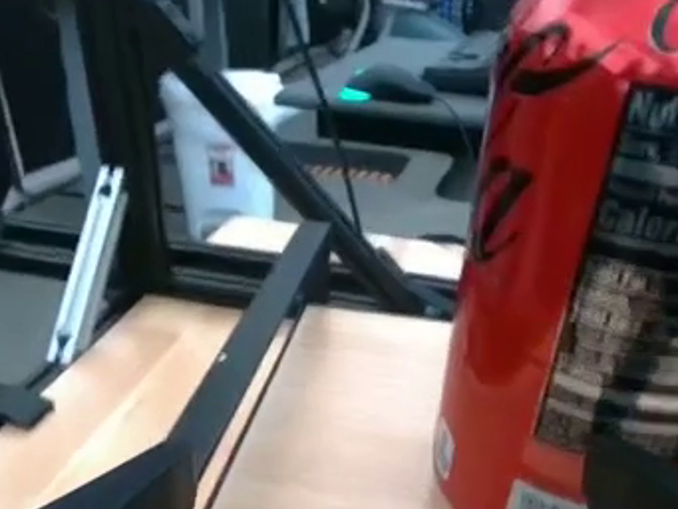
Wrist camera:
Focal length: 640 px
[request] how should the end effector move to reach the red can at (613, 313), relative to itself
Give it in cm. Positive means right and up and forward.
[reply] +3.5, +2.4, +0.6
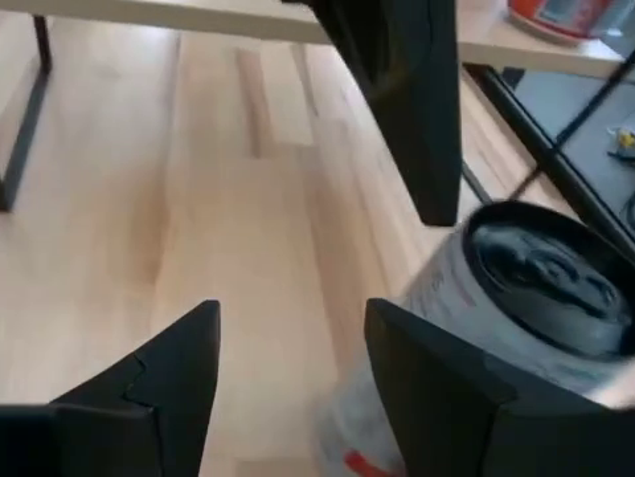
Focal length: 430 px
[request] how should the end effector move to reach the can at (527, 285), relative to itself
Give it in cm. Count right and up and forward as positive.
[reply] +6.6, +0.1, +1.3
